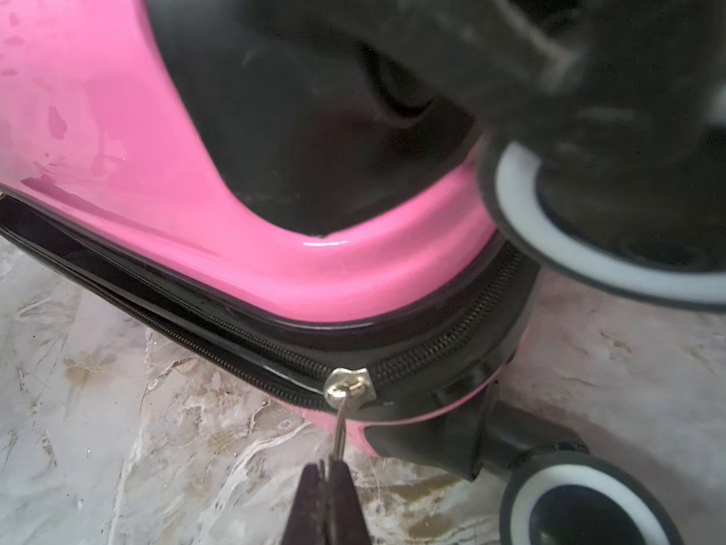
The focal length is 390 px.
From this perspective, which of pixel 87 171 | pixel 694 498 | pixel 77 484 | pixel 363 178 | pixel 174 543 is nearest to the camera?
pixel 363 178

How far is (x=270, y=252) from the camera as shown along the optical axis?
0.098 metres

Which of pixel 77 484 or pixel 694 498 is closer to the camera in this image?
pixel 694 498

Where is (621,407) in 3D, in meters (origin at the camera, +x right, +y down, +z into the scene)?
(0.128, 0.063, 0.214)

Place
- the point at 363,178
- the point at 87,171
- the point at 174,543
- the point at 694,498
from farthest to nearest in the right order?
the point at 174,543 > the point at 694,498 > the point at 87,171 > the point at 363,178

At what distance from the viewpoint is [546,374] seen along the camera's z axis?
0.757 feet

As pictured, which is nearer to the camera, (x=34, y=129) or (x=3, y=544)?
(x=34, y=129)

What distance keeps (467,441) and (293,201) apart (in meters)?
0.129

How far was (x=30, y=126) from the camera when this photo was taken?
0.110m

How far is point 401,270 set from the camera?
100 mm

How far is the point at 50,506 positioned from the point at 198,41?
309 mm

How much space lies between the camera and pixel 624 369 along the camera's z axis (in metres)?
0.225

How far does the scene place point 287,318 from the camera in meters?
0.114

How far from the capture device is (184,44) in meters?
0.067

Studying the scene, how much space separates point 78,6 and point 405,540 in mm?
224

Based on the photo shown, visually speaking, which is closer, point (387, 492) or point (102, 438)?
point (387, 492)

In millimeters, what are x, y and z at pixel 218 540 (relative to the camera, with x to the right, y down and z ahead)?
(-80, 136, 213)

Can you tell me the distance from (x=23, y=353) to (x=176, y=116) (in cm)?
39.1

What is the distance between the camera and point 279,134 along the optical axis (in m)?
0.072

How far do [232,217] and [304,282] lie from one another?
0.96 inches

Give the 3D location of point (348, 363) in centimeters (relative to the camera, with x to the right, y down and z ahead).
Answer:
(-0.5, 2.5, 12.1)

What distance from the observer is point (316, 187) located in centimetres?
8.1

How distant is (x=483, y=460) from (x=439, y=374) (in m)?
0.082
